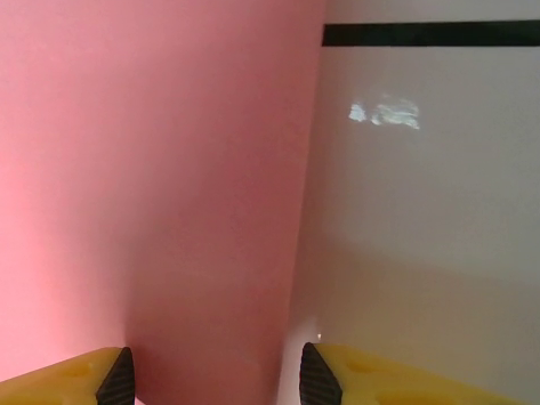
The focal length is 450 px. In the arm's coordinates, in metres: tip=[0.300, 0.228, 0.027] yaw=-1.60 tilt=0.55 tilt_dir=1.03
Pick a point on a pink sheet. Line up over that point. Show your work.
Pink sheet: pixel (95, 88)
Spot straight below the gripper: (239, 344)
Offset right in the picture ≈ -0.033 m
Offset up in the picture ≈ 0.057 m
Picture right, in the arm's axes = (cos(yaw), sin(yaw)) = (cos(-1.60), sin(-1.60)) = (-0.029, -1.000)
Picture up, in the arm's axes = (-sin(yaw), cos(yaw)) = (1.000, -0.029)
Move = offset right × picture right + offset up × picture up = -0.033 × (-0.029, -1.000) + 0.057 × (1.000, -0.029) = (0.058, 0.031) m
Goal = tip + move = (0.300, 0.228) + (0.058, 0.031) = (0.358, 0.259) m
Length of the move = √(0.058² + 0.031²) = 0.066 m
Already lined up (within 0.02 m)? 0.066 ≥ 0.02, so no
